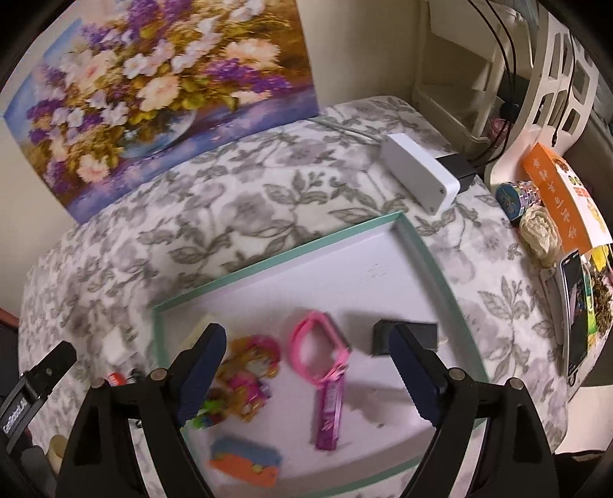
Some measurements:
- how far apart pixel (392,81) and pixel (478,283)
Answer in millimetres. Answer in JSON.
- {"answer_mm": 444}
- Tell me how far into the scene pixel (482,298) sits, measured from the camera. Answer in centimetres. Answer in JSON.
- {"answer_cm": 20.3}
